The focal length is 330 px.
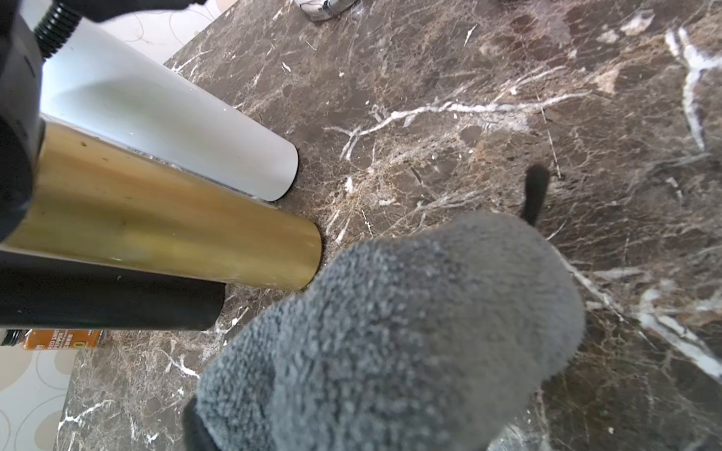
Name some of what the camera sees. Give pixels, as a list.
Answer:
- grey cloth (394,337)

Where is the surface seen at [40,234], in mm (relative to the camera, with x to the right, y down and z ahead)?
(-150, 4, 160)

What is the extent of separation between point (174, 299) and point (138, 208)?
6.91 inches

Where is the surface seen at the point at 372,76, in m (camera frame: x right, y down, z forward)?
(0.012, -0.134, 0.315)

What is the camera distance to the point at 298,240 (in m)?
0.275

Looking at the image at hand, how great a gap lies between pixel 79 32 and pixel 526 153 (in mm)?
288

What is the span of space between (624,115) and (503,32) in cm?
10.7

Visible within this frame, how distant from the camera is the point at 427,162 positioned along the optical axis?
255 millimetres

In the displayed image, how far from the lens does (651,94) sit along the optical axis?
178 mm

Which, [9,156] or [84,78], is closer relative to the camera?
[9,156]

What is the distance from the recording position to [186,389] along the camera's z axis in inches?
14.60

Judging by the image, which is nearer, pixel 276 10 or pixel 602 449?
pixel 602 449

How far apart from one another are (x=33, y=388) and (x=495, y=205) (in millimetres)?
785

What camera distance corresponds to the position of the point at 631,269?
6.52 inches

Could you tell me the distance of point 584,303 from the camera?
175mm

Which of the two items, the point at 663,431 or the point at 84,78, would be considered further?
the point at 84,78

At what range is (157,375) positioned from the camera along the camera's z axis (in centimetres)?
41.4

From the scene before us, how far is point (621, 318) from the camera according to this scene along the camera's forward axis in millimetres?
164
